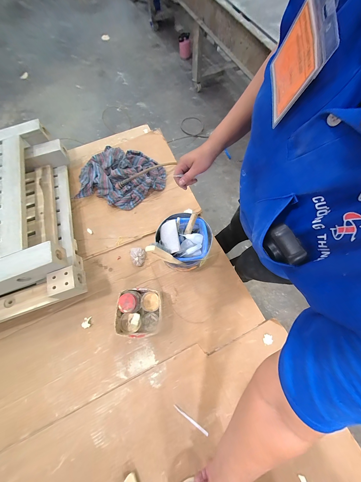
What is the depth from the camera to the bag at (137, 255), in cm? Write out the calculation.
Opposite edges: (138, 247), (138, 266)
Actual size parallel to the image plane ~ 7.0 cm
Size in the image = 266 - 247 = 19 px
Focal length ~ 180 px
Distance = focal length * actual size / size in the image = 180 * 7.0 / 19 = 66.3 cm
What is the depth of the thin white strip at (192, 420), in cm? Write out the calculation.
Opposite edges: (173, 405), (208, 435)
Actual size parallel to the image plane ~ 12.5 cm
Size in the image = sqrt((208 - 173)**2 + (435 - 405)**2) = 46 px
Distance = focal length * actual size / size in the image = 180 * 12.5 / 46 = 48.9 cm
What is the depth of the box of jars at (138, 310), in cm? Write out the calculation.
Opposite edges: (138, 288), (138, 337)
Actual size parallel to the image plane ~ 15.0 cm
Size in the image = 337 - 288 = 49 px
Distance = focal length * actual size / size in the image = 180 * 15.0 / 49 = 55.1 cm
